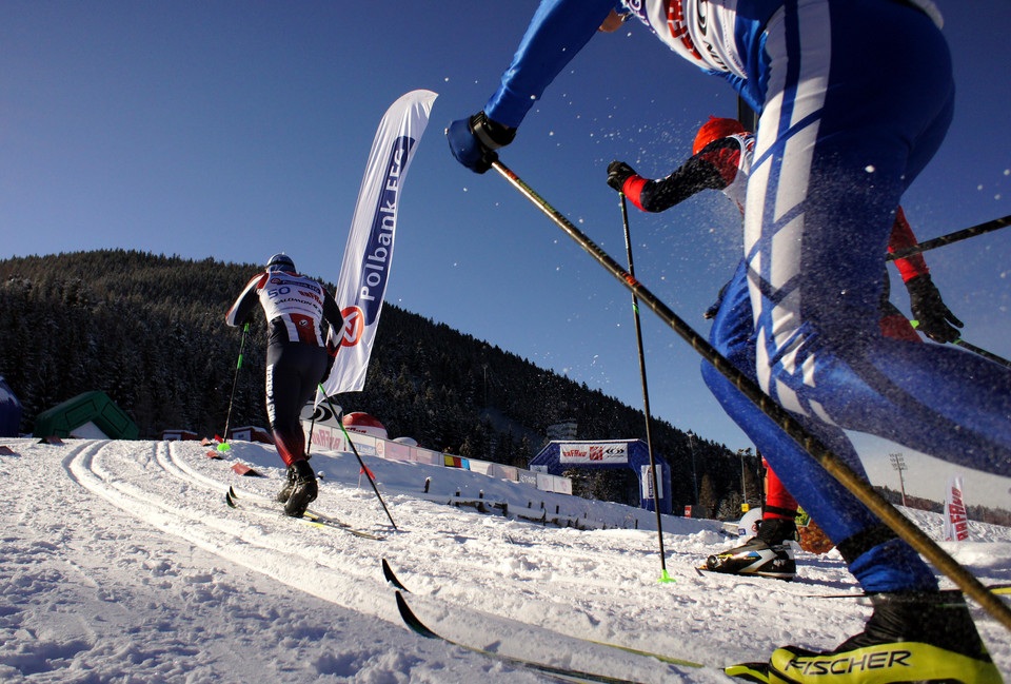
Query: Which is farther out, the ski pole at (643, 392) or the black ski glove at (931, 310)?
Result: The ski pole is further.
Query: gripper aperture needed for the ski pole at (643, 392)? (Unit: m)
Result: 0.017 metres wide.
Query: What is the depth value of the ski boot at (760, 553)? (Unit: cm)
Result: Around 195.6 centimetres.
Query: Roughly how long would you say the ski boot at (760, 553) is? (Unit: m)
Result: around 0.301 metres
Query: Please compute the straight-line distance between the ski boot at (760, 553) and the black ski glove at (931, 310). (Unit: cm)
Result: It's about 90.2 centimetres.
